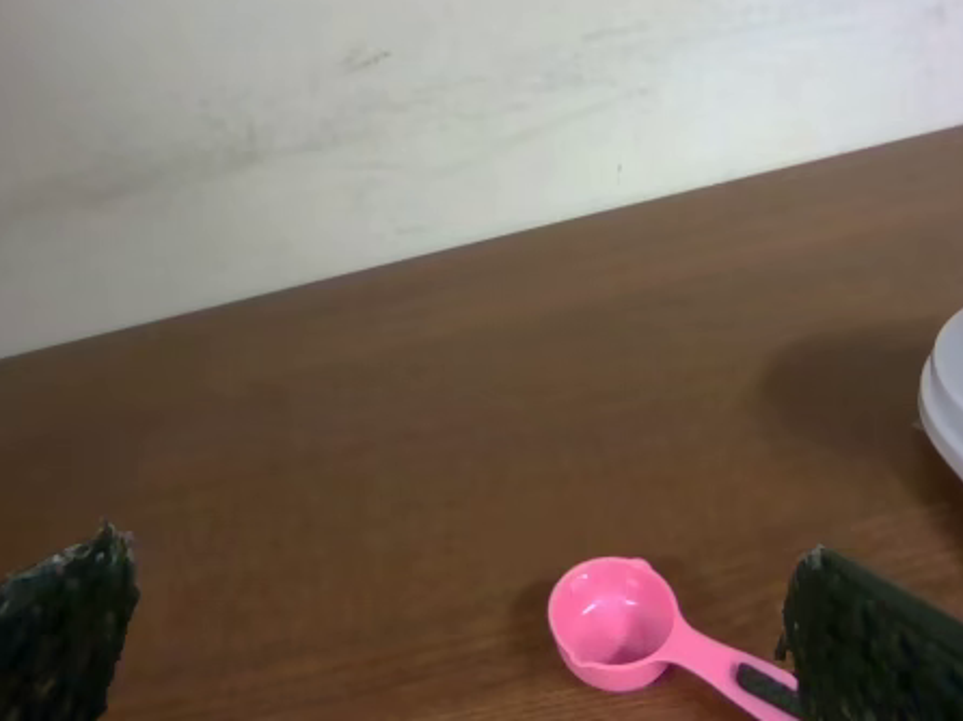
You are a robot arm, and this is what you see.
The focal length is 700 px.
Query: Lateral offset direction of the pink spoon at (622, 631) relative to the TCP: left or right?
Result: right
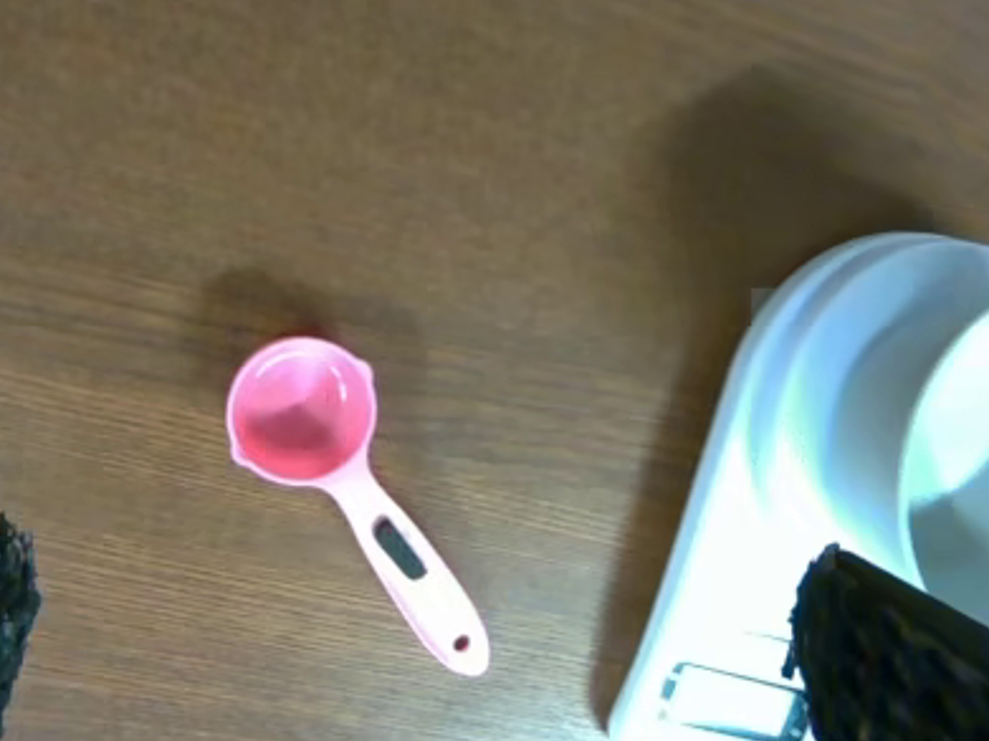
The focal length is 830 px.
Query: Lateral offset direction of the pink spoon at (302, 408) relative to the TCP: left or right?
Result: left
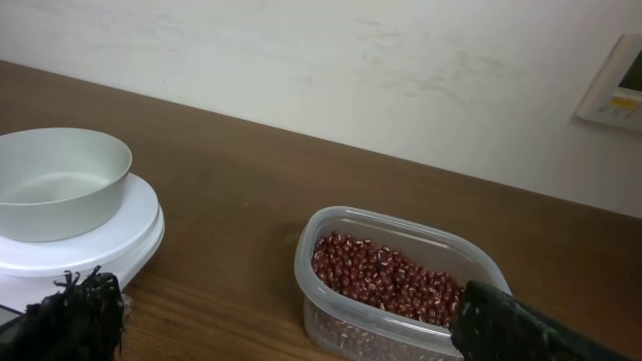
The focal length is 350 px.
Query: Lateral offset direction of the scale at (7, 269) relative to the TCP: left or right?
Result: left
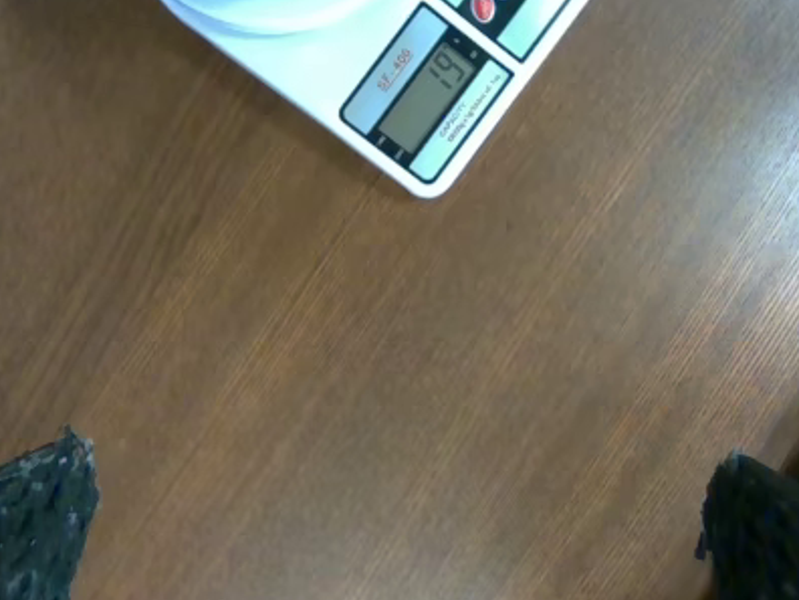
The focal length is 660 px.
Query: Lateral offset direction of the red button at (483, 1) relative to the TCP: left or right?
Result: right
